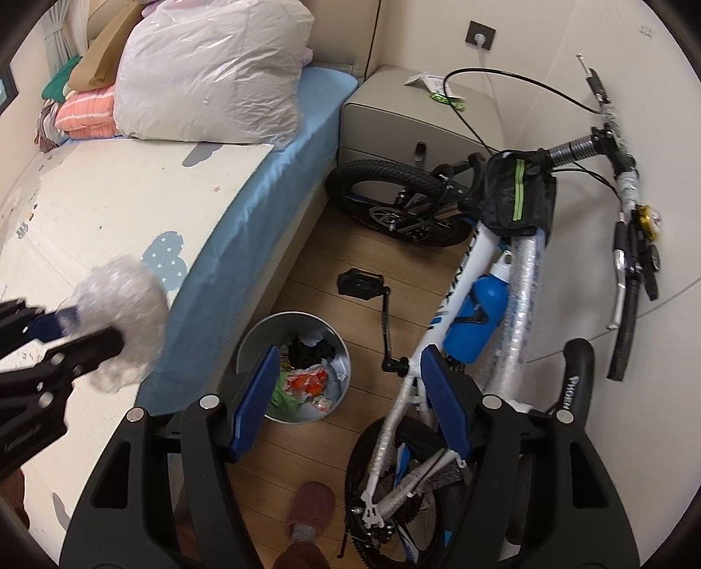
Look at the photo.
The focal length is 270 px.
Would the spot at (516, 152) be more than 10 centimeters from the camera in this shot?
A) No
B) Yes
B) Yes
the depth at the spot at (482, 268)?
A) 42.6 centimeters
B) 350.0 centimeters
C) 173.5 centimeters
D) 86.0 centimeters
A) 42.6 centimeters
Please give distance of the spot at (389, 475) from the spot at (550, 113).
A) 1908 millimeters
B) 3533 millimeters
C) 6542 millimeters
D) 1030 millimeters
D) 1030 millimeters
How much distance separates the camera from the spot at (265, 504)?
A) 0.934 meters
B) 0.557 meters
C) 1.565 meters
B) 0.557 meters
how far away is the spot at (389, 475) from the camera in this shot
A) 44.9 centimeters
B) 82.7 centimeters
A) 44.9 centimeters
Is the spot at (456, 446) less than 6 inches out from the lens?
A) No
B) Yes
B) Yes
